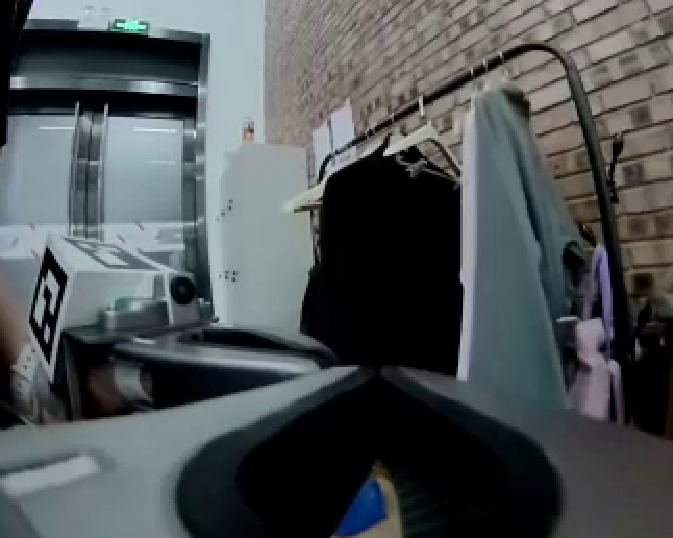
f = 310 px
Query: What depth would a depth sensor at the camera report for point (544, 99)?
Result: 0.623 m.
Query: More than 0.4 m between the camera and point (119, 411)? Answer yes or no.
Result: No.
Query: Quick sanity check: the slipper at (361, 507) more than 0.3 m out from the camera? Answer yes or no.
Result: Yes.
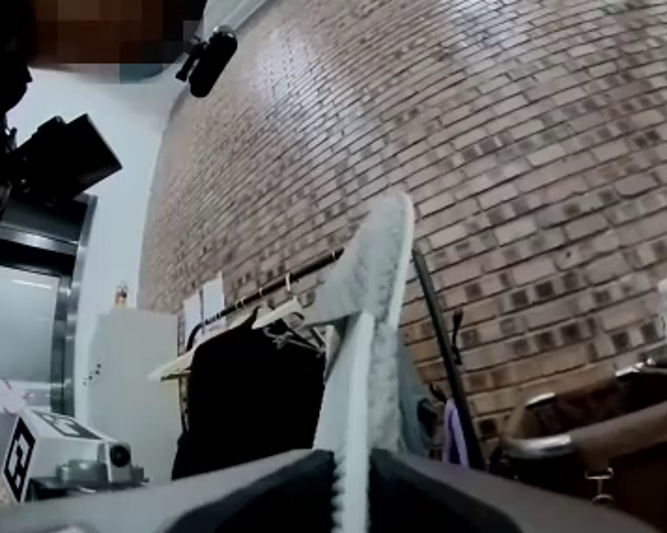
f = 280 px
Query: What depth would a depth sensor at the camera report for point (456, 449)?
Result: 0.417 m.
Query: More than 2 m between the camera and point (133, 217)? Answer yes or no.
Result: Yes.
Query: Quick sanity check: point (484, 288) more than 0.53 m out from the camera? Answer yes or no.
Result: Yes.
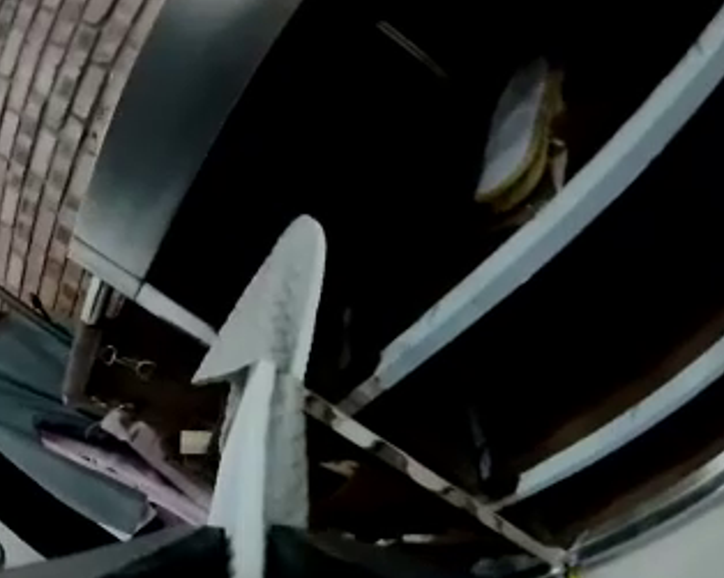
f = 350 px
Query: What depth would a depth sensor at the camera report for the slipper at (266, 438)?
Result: 0.102 m.
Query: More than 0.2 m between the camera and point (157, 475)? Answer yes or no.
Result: Yes.
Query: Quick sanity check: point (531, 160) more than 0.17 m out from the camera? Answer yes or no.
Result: Yes.
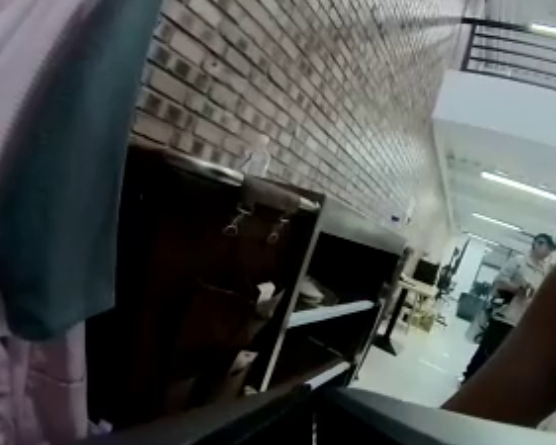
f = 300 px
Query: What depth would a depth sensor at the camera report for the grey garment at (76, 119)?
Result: 0.236 m.
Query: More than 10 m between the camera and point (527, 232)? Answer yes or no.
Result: No.
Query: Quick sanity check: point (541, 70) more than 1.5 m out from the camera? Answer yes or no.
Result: Yes.
